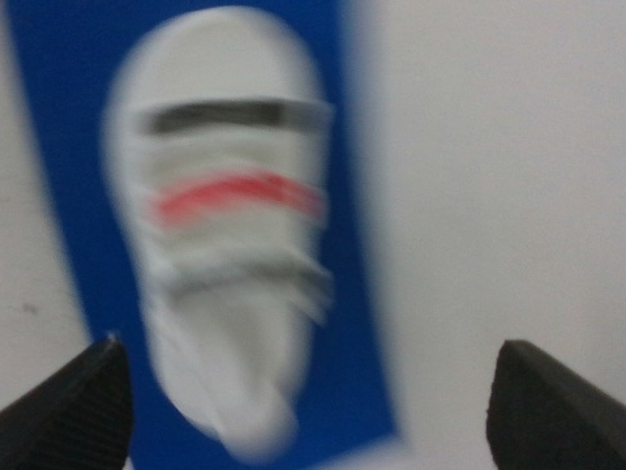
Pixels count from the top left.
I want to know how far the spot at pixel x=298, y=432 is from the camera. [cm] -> ~20.9 centimetres
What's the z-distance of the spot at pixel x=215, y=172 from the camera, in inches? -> ~6.8 inches
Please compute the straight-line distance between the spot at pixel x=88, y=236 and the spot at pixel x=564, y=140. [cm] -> ~16.6 centimetres
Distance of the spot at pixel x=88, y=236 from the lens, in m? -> ~0.175 metres
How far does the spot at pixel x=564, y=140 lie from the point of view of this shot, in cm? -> ~21.7 centimetres
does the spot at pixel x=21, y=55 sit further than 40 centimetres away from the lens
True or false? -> false
